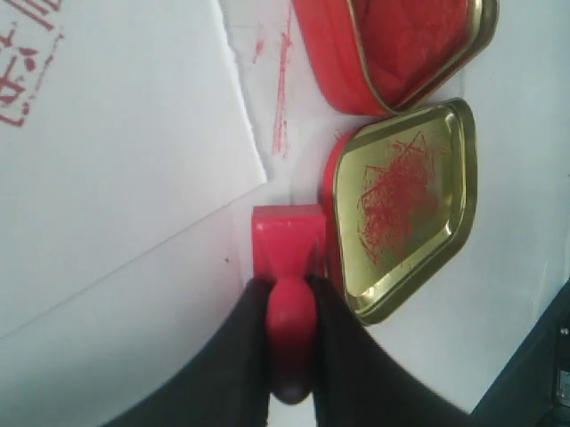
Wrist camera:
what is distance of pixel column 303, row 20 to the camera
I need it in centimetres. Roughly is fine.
15
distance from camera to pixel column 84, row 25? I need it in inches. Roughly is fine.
4
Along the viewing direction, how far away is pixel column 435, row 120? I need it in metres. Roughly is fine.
0.23
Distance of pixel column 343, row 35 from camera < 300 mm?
yes
